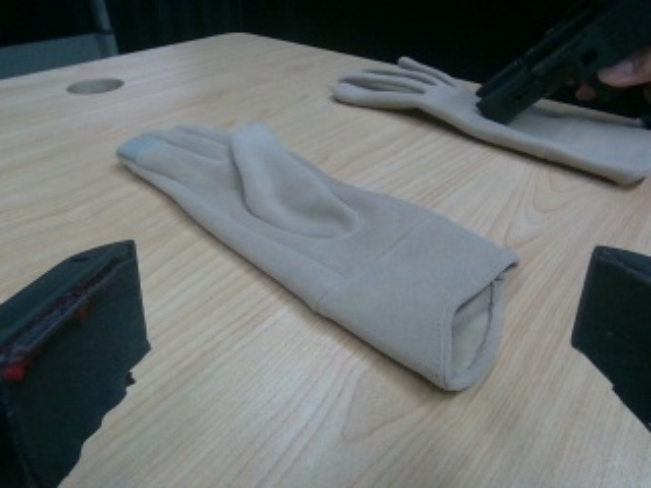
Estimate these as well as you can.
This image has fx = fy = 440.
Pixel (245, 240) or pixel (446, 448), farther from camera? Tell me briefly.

Between pixel (245, 240) and pixel (446, 448), the greater distance from the camera belongs to pixel (245, 240).

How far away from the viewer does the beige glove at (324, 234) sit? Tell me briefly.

The beige glove at (324, 234) has a depth from the camera of 226 millimeters.

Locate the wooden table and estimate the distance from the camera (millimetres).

(9, 192), 252 millimeters

